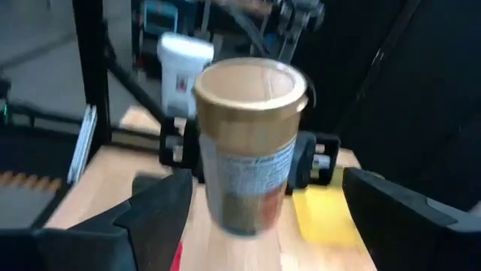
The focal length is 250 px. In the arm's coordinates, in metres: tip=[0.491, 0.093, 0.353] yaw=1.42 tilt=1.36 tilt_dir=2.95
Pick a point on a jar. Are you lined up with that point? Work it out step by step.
Jar: at (248, 151)
Spot straight below the gripper: below the picture
Error right in the picture: about -0.007 m
Error up in the picture: about 0.023 m
Picture right, in the arm's axes = (cos(yaw), sin(yaw)) = (cos(1.42), sin(1.42)) = (0.150, 0.989)
Picture up, in the arm's axes = (-sin(yaw), cos(yaw)) = (-0.989, 0.150)
Move = error right * picture right + error up * picture up = -0.007 * (0.150, 0.989) + 0.023 * (-0.989, 0.150) = (-0.024, -0.003) m
Target = tip + move = (0.491, 0.093) + (-0.024, -0.003) = (0.467, 0.090) m
Distance to move = sqrt((-0.024)^2 + (-0.003)^2) = 0.024 m
Lined up (within 0.02 m)? 0.024 >= 0.02, so no
